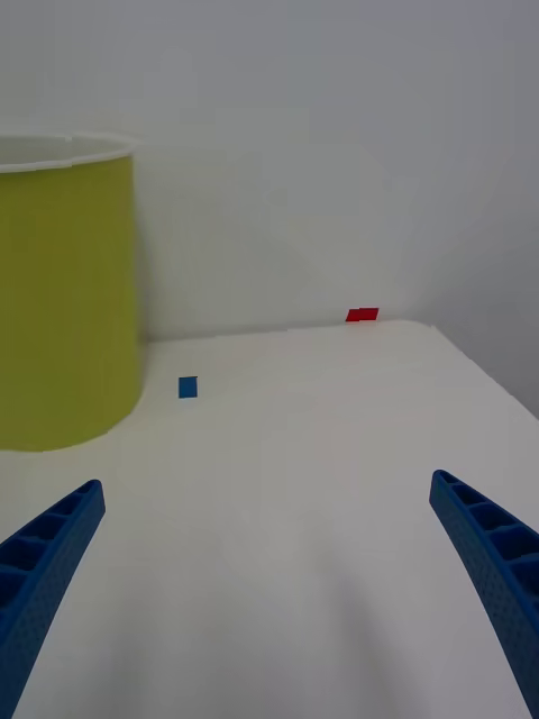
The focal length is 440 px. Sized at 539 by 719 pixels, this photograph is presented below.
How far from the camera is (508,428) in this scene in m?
0.420

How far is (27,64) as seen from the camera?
374mm

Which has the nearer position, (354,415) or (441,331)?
(354,415)

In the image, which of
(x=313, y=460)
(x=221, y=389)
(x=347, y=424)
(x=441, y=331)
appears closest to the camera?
(x=313, y=460)

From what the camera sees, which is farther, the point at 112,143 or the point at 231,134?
the point at 231,134

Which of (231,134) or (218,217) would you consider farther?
(218,217)

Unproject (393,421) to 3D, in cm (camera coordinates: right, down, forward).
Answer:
(12.1, 5.9, 42.3)

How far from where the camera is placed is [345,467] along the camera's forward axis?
371 mm

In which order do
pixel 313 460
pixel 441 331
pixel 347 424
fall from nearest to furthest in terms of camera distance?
pixel 313 460
pixel 347 424
pixel 441 331

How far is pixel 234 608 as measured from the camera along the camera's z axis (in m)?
0.268

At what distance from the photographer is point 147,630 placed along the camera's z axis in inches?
10.07

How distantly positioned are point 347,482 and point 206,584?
13.7cm

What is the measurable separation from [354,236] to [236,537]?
1.217 feet

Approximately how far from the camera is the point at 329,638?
0.836 feet

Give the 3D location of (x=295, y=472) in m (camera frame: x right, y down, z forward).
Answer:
(0.023, 0.093, 0.365)

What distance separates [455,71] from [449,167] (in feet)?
0.314

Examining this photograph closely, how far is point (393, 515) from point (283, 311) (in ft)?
0.991

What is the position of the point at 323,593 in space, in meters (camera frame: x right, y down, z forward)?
(0.036, 0.148, 0.278)

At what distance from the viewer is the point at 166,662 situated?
0.242m

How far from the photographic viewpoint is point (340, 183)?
1.603ft

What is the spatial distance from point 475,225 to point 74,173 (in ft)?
1.567

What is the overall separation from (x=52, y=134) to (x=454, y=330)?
556 millimetres

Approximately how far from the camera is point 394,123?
0.465m
